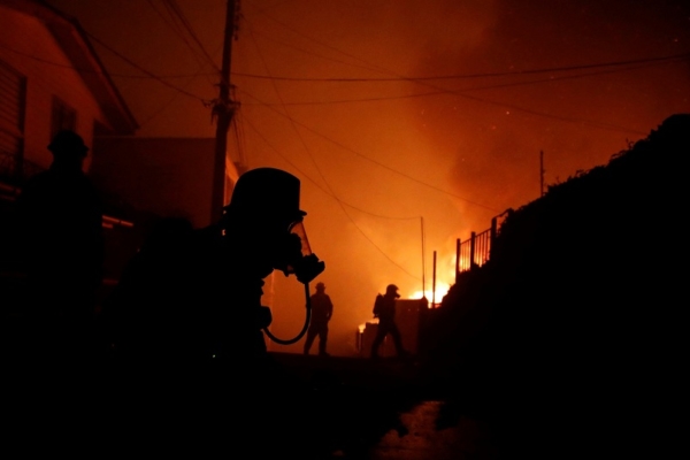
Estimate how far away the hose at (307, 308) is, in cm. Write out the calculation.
Edges: (309, 285), (264, 333)
Physical span ≈ 30.9 cm
Span in the image = sqrt((309 - 264)^2 + (333 - 285)^2) = 66 px
Focal length ≈ 490 px
Distance from the camera = focal length * physical span / span in the image = 490 * 30.9 / 66 = 229.4 cm
